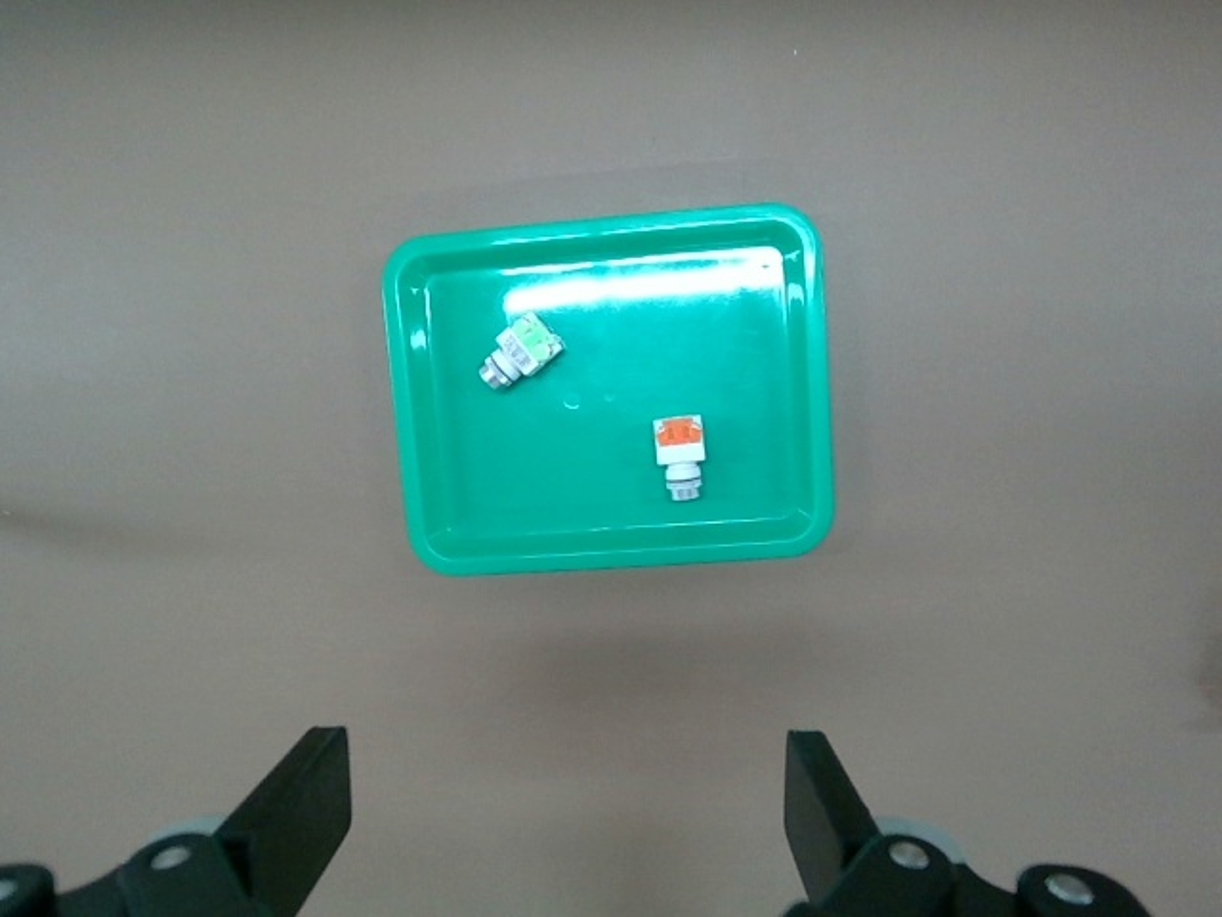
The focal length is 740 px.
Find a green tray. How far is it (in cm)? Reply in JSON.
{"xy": [684, 314], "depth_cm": 57.7}
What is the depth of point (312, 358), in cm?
60.4
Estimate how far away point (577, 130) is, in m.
0.569
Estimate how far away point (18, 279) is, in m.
0.615
